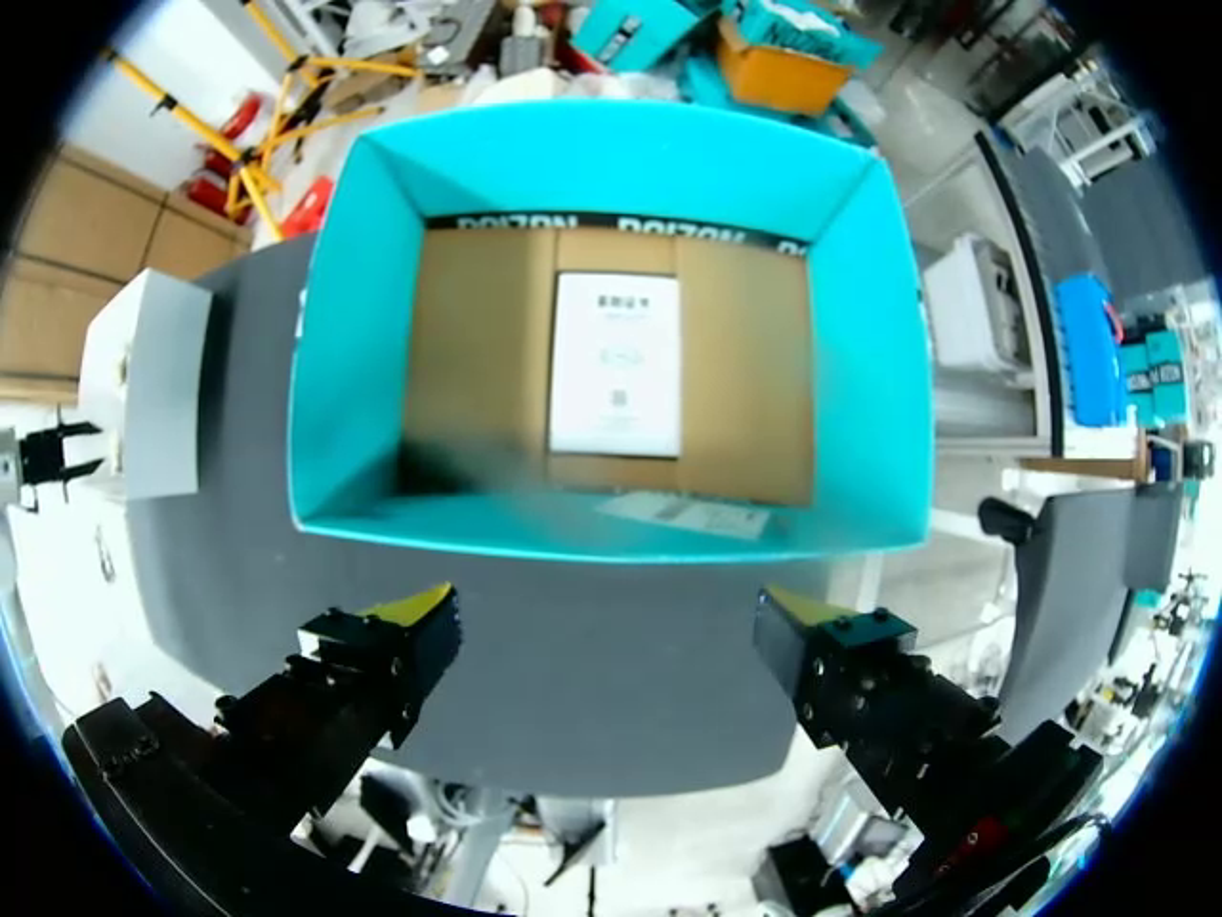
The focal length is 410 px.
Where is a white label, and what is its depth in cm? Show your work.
Location: (617, 319)
Endpoints: (552, 361), (679, 367)
Span in the image = √((679 − 552)² + (367 − 361)²) = 127 px
True span ≈ 11.2 cm
Depth = focal length × true span / span in the image = 410 × 11.2 / 127 = 36.2 cm
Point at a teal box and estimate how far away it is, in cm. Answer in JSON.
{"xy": [417, 170], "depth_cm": 24.9}
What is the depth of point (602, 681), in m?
0.353
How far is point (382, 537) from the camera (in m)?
0.192
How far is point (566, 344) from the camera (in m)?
0.347
